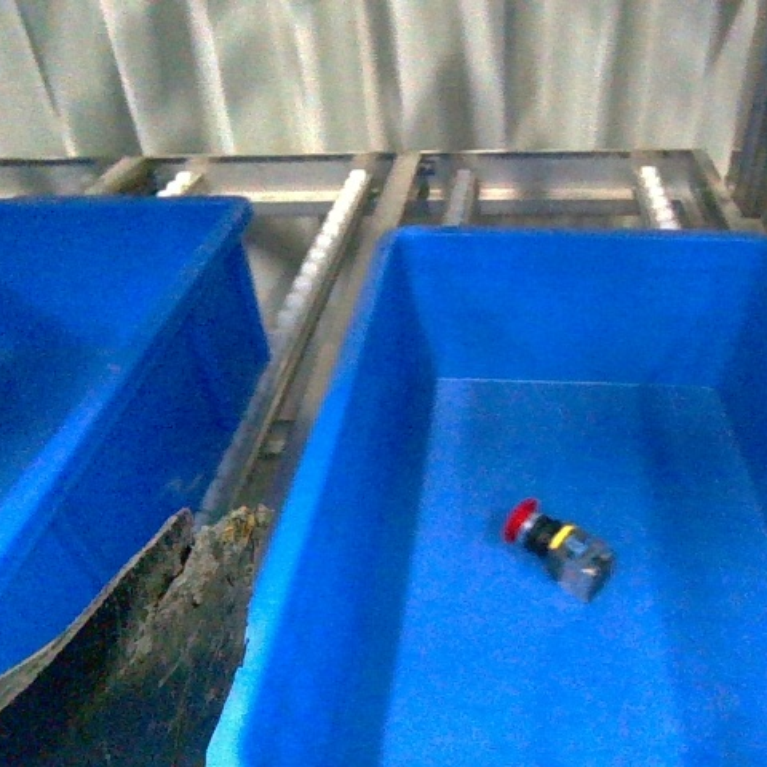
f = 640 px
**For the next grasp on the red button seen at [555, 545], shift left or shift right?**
Right.

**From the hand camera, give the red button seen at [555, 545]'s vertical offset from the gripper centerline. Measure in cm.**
Just 25.8 cm down.

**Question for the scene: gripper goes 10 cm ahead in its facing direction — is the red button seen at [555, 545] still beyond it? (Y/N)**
Y

